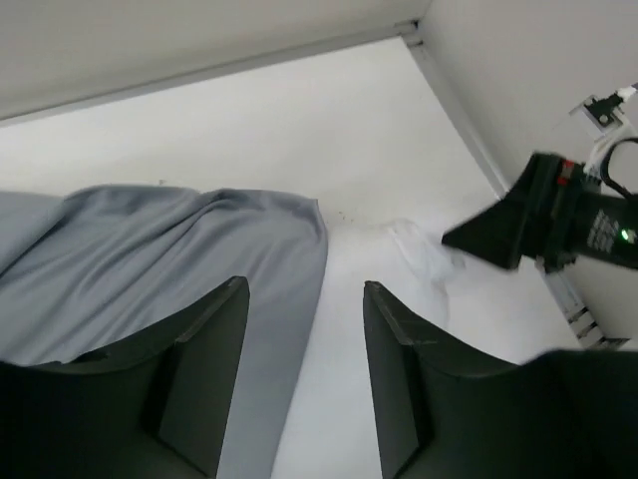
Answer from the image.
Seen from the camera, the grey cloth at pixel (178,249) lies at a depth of 0.527 m.
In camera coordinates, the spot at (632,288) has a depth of 0.632 m.
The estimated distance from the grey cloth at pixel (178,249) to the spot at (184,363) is 0.472 m.
